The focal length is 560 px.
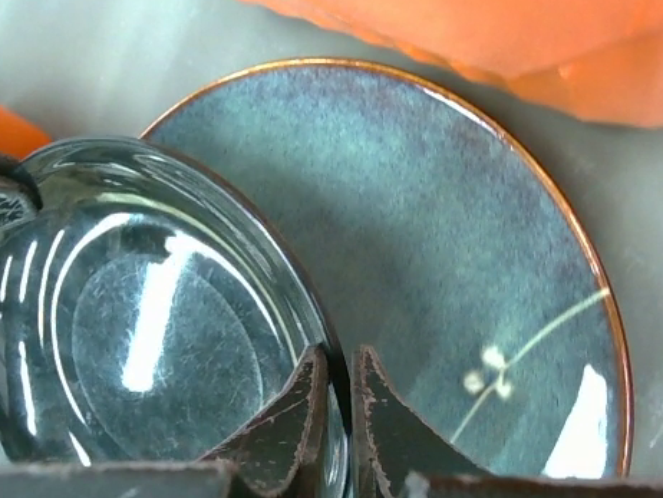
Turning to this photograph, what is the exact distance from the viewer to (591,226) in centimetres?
16.6

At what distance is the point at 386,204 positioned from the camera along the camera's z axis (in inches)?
7.26

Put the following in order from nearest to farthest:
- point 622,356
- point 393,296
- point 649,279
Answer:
point 622,356
point 649,279
point 393,296

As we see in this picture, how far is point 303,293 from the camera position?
153 mm

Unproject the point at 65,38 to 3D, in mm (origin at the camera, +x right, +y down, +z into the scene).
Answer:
(-127, -100, 278)

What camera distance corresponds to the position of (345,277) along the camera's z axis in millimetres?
195

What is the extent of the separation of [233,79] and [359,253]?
73 millimetres

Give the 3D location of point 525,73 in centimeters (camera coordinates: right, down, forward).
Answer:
(5.4, -4.9, 15.6)

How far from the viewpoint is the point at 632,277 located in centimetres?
16.0

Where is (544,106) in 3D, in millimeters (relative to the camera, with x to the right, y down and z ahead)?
(67, -44, 176)

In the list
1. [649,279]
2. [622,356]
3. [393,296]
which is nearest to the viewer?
[622,356]

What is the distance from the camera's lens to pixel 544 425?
15.2 centimetres

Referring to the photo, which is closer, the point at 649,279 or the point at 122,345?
the point at 649,279

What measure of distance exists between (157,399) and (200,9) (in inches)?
6.22

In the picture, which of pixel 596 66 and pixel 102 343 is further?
pixel 102 343

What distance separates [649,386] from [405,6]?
13.4 cm

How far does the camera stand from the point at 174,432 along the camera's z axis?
7.57 inches

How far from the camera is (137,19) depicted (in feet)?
0.842

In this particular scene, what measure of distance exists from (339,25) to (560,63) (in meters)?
0.076

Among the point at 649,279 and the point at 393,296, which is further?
the point at 393,296

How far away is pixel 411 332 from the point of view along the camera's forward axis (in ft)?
0.594

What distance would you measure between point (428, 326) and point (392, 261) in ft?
0.079
